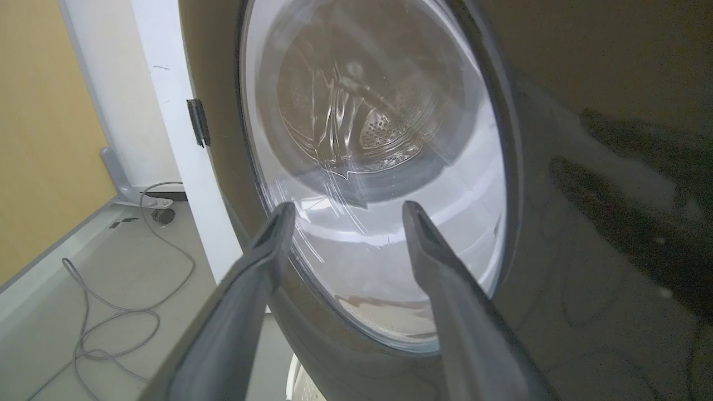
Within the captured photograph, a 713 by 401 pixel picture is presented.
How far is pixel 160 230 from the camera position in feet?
2.98

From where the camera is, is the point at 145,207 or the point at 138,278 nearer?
the point at 138,278

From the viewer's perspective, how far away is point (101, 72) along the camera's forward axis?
792 mm

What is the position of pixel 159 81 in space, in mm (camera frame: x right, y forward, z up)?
(-256, 352, 147)

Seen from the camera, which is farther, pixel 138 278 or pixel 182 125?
pixel 138 278

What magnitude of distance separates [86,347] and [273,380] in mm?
435

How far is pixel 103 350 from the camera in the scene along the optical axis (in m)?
0.56

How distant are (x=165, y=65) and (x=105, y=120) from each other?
782 millimetres

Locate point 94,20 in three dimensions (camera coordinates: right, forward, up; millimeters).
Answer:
(-726, 717, 486)

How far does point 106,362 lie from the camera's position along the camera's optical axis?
536mm

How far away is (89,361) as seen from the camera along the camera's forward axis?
1.753 feet

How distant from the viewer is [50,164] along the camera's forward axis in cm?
70.2

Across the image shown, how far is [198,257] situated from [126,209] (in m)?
0.44

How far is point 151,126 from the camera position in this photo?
893 mm

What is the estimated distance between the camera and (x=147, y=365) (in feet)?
1.76

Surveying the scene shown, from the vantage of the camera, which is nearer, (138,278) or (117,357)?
(117,357)

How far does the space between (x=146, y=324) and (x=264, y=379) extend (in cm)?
32.7
